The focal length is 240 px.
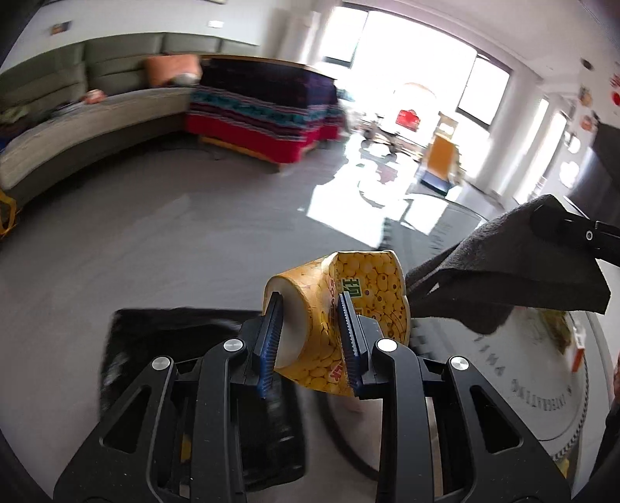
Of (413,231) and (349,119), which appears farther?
(349,119)

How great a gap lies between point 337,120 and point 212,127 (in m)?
1.016

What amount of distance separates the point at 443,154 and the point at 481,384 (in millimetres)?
3054

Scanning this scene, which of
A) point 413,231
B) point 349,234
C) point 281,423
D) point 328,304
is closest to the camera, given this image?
point 328,304

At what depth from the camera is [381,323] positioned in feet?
0.432

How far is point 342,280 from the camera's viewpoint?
13.5 cm

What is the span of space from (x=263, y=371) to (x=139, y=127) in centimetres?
160.4

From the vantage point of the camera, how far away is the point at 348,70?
9.781ft

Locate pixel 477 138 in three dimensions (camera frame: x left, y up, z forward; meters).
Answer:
(-2.590, 1.740, 2.739)

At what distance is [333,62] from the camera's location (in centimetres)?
297.3

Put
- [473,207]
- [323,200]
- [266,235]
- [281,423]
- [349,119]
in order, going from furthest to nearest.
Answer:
[473,207] → [349,119] → [323,200] → [266,235] → [281,423]

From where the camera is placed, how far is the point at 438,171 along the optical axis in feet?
7.846

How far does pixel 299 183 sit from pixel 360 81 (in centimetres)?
292.2

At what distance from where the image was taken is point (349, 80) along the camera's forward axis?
3.089 meters

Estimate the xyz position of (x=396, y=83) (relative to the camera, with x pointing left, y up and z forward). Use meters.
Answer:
(-1.232, 2.382, 2.623)

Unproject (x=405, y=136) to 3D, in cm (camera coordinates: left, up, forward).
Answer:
(-131.4, 158.9, 285.4)

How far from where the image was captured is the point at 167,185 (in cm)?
106.7

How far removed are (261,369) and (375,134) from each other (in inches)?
126.66

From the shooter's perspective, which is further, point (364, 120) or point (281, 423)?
point (364, 120)

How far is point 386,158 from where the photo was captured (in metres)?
2.551

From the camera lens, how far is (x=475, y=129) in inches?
105.15

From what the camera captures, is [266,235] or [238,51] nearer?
[266,235]

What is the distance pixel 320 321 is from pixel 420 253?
0.345m
